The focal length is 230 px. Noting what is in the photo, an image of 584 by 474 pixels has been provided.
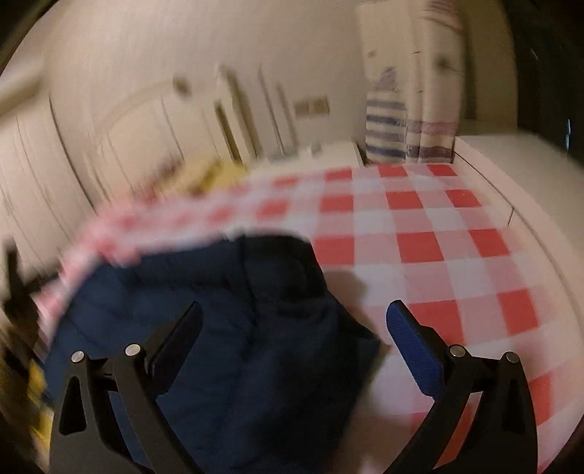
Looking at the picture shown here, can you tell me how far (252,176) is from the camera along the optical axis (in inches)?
38.17

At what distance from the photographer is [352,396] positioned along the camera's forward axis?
0.494 ft

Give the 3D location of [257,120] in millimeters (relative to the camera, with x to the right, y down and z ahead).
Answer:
(-181, -630, 1030)

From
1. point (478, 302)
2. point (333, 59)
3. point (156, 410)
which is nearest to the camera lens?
point (156, 410)

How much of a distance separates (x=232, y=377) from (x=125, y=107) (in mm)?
1528

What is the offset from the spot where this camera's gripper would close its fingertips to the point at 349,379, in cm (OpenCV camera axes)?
(4.6, 7.8, 3.0)

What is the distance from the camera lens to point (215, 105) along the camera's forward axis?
94.4 centimetres

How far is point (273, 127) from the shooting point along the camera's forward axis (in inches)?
41.35

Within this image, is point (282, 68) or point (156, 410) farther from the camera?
point (282, 68)

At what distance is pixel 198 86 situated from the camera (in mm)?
903

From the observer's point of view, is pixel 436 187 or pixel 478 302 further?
pixel 436 187

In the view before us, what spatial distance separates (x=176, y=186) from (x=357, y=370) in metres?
1.069

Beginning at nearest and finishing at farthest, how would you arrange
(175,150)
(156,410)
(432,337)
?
(156,410) → (432,337) → (175,150)

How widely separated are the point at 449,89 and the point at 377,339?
1.587ft

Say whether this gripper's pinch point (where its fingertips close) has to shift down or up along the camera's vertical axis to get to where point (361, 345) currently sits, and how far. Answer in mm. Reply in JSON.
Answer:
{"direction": "down", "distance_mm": 56}

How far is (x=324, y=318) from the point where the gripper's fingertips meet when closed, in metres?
0.079

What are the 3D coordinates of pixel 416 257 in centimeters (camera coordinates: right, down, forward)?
(15.4, 1.8, 25.3)

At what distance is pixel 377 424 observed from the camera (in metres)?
0.132

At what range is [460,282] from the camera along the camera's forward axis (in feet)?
0.676

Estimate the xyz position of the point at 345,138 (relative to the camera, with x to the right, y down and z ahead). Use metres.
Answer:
(0.266, -0.536, 1.051)

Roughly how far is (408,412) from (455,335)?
0.291 feet

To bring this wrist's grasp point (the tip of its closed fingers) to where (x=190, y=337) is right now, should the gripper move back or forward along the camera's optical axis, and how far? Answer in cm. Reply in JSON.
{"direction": "back", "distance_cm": 4.0}

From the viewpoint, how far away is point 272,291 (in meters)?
0.214

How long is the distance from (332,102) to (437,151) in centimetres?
72.2

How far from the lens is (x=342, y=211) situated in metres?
0.359

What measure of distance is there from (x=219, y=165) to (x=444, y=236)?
118.6 cm
